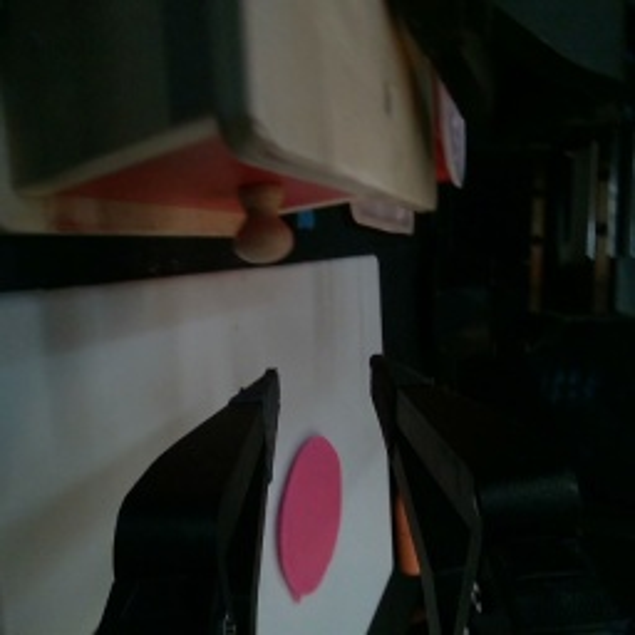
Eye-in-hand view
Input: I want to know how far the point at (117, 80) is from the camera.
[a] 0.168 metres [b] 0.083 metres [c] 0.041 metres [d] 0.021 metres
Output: b
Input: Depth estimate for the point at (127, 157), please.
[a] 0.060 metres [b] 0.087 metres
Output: b
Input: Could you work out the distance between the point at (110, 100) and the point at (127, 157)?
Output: 0.010 metres.
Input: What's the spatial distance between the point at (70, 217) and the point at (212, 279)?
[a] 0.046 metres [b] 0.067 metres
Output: b
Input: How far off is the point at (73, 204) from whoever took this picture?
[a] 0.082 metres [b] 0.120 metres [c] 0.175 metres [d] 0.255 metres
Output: b
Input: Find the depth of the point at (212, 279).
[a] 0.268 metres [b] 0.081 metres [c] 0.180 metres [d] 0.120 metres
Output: c
